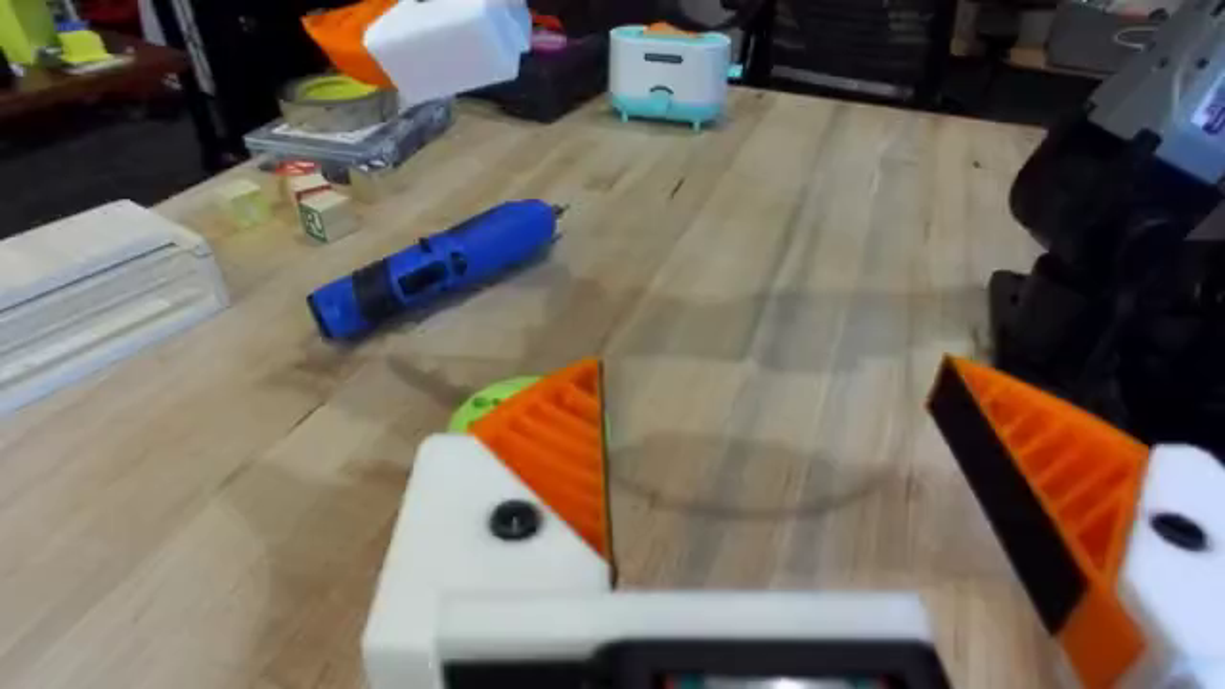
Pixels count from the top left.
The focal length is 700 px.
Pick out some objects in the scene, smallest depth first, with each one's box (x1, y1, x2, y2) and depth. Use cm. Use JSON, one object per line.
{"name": "white plastic box", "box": [0, 201, 228, 415], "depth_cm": 44.1}
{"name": "blue electric screwdriver", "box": [308, 199, 565, 339], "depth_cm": 49.1}
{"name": "wooden letter block", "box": [299, 189, 358, 243], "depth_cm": 56.3}
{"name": "wooden letter block", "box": [216, 178, 270, 228], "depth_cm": 58.2}
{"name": "wooden letter block", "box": [287, 172, 331, 203], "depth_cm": 58.8}
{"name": "wooden letter block", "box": [350, 163, 396, 203], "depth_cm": 62.1}
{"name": "tape roll", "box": [279, 75, 398, 134], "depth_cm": 66.1}
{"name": "clear plastic case", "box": [245, 100, 454, 184], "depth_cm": 67.4}
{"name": "toy toaster", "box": [609, 23, 741, 130], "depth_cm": 75.6}
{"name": "yellow-green block", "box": [57, 29, 113, 65], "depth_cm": 128.3}
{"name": "black mesh chair", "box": [745, 0, 955, 107], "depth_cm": 165.1}

